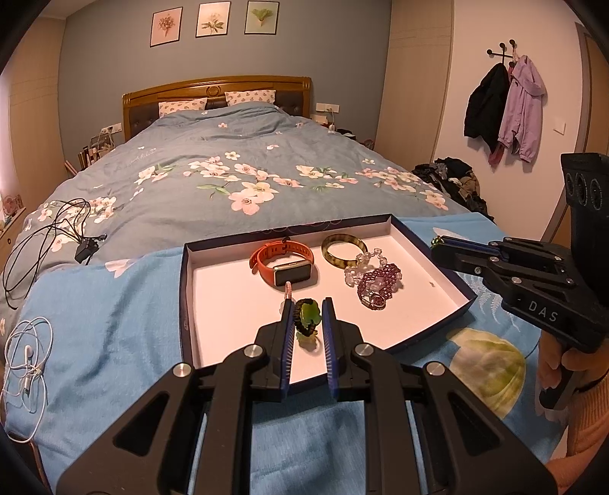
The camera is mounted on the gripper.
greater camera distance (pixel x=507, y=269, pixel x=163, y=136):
Pixel x=163, y=136
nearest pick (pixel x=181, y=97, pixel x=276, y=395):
Pixel x=276, y=395
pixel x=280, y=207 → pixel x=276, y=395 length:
0.476 m
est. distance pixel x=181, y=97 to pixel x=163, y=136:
0.730 m
